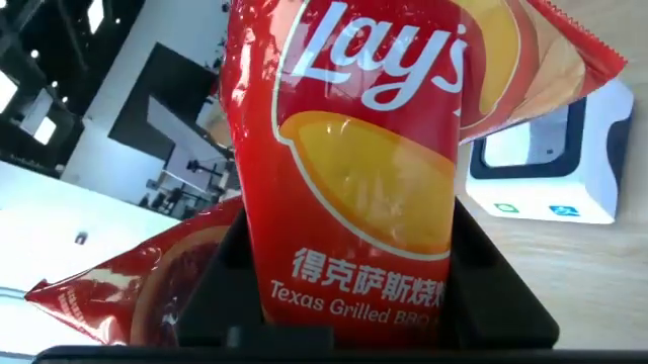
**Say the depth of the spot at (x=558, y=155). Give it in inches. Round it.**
Approx. 9 inches.

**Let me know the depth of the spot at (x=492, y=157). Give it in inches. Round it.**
Approx. 10 inches.

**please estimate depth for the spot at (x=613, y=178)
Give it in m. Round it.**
Approx. 0.22 meters.

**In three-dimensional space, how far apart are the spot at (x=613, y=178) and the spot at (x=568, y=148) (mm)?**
Approx. 45 millimeters.

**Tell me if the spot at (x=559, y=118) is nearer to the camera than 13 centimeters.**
No.

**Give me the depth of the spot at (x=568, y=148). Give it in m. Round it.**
Approx. 0.21 meters.

